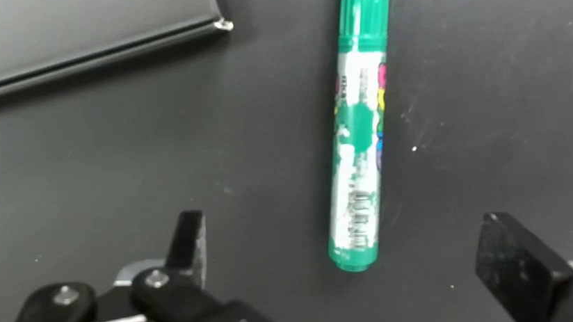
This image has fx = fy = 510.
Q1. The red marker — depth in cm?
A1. I don't see any red marker in this image.

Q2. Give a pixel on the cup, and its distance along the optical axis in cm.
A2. The camera can't see the cup from here.

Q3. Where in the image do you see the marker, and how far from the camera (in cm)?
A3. column 359, row 127, 18.9 cm

